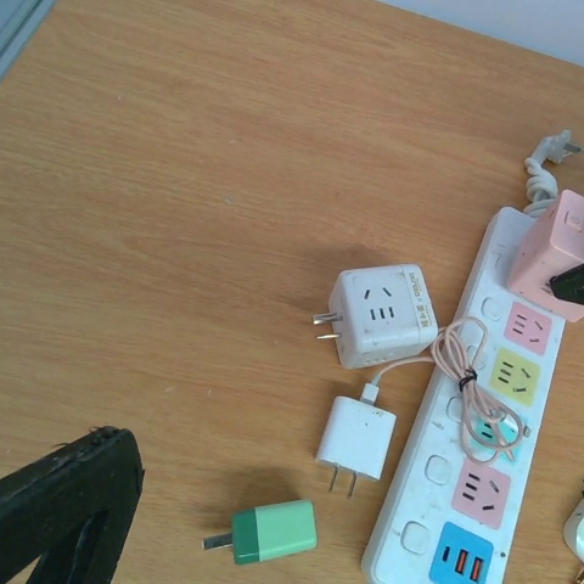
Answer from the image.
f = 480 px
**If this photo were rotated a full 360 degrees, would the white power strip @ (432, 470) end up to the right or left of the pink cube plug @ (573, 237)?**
left

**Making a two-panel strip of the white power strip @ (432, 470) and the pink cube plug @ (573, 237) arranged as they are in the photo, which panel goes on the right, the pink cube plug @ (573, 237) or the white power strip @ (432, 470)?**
the pink cube plug

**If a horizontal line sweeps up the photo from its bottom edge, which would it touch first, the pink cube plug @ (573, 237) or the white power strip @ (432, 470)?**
the white power strip

